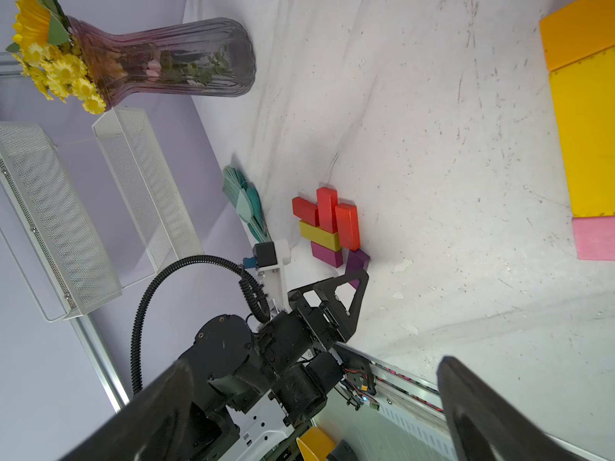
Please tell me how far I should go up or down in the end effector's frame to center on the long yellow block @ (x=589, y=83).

up by 9.0 cm

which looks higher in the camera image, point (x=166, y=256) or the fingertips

point (x=166, y=256)

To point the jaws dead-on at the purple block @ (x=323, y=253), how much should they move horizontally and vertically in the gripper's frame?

right by 1.5 cm, down by 14.2 cm

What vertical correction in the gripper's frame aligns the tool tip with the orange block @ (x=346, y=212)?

down by 5.3 cm

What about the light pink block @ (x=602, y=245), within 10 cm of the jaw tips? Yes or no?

no

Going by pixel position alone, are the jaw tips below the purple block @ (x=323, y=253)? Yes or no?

yes

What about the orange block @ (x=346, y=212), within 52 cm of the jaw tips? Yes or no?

yes

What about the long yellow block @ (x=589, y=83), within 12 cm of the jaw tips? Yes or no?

no

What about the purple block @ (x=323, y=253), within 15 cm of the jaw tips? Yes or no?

no

